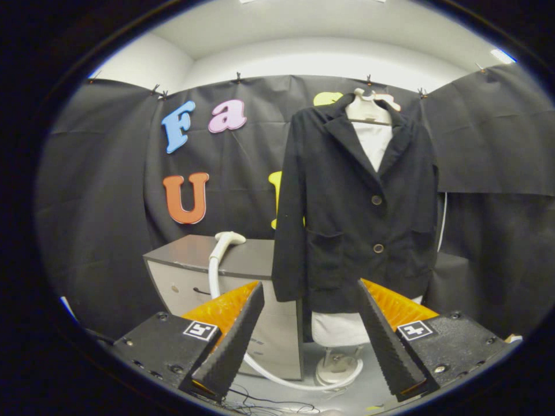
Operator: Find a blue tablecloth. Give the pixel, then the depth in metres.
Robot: I can't spot any blue tablecloth.
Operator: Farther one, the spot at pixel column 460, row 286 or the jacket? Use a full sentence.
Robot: Comparing the spot at pixel column 460, row 286 with the jacket, the object at greater depth is the spot at pixel column 460, row 286.
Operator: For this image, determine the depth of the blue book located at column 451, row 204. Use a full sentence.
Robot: I can't tell, because I don't see any blue book.
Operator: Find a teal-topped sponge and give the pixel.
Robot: I can't tell, because I don't see any teal-topped sponge.
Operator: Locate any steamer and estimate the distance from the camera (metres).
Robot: column 229, row 237, 0.613 metres
